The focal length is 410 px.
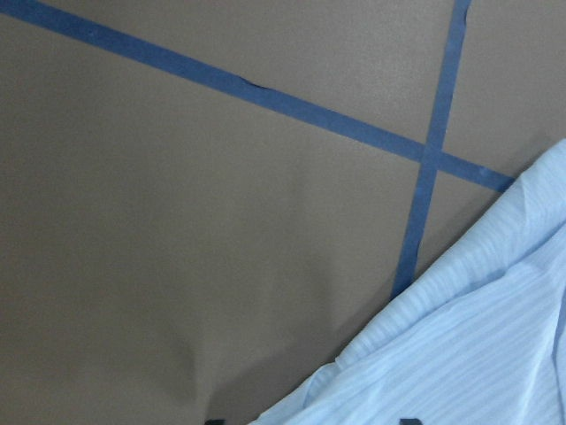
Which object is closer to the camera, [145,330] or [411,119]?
[145,330]

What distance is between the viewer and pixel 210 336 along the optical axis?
0.171 m

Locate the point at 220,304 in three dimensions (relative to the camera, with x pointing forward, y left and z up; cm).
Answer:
(17.3, 2.6, -3.8)

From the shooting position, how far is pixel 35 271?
157 mm

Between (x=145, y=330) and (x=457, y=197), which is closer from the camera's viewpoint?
(x=145, y=330)

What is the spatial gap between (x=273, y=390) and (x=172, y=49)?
0.496ft

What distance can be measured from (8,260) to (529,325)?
0.751ft

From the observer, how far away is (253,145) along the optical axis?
0.594 ft

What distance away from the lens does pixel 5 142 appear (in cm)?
15.8

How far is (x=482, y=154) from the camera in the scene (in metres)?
0.208

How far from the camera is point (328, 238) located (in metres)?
0.188

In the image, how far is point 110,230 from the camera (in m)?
0.164

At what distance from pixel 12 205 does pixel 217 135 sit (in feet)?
0.276

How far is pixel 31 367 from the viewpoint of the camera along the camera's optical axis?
0.154m

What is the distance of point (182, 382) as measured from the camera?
0.548ft

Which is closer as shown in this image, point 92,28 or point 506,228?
point 92,28

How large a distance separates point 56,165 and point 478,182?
7.60 inches

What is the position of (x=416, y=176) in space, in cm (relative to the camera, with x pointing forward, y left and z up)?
(19.9, -6.4, 1.8)

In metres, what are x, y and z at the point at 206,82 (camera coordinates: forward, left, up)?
(0.176, 0.033, 0.057)

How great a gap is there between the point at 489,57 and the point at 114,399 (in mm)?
238

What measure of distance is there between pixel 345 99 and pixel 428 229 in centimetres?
7.4
